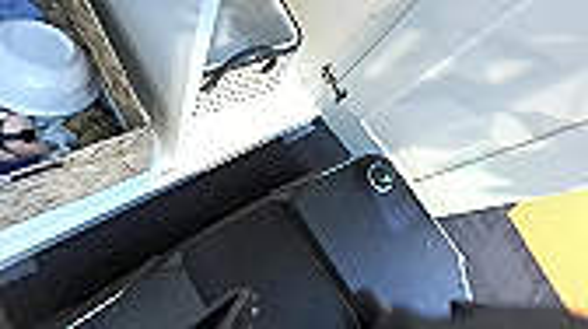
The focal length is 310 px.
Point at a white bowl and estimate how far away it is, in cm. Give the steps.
Position in the image: (43, 64)
Edges: (49, 26), (49, 117)
Size in pixels = 117 − 26 = 91 px
Real size ≈ 15.3 cm
Distance from the camera = focal length × real size ÷ size in pixels = 310 × 15.3 ÷ 91 = 52.1 cm
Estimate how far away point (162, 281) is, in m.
0.419
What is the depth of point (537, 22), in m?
0.423
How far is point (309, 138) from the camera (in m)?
0.918
